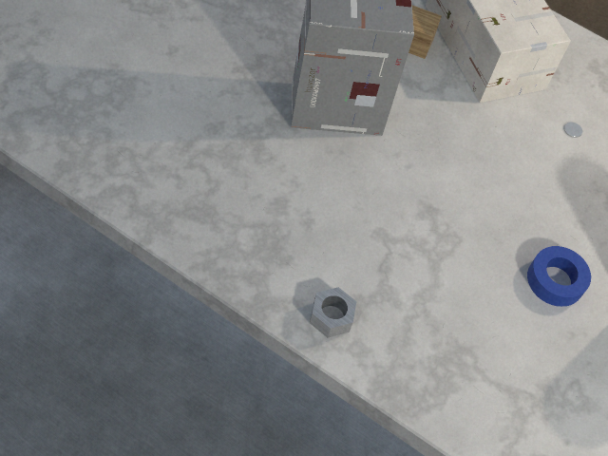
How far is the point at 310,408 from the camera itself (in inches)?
62.77

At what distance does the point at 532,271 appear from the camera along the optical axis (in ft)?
2.965

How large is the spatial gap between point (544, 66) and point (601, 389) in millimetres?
366

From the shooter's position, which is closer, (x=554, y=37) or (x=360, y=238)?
(x=360, y=238)

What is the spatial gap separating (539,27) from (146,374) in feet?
3.033

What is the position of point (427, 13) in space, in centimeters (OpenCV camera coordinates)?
(14.1, -24.5, 105.0)

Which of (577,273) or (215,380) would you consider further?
(215,380)

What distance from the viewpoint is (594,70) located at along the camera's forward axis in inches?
42.79

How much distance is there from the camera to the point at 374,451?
1566 mm

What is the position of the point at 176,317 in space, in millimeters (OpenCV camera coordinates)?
(-231, 162, 1656)

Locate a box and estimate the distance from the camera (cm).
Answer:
[350,64], 89.8 cm

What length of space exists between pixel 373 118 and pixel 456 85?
5.34 inches

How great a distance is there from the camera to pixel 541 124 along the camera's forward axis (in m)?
1.030

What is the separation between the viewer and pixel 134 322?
5.382 feet

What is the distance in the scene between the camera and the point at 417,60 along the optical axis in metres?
1.060

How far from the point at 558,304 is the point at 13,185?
3.913 feet

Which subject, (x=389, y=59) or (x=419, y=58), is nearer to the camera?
(x=389, y=59)

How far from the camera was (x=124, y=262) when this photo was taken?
5.588 ft
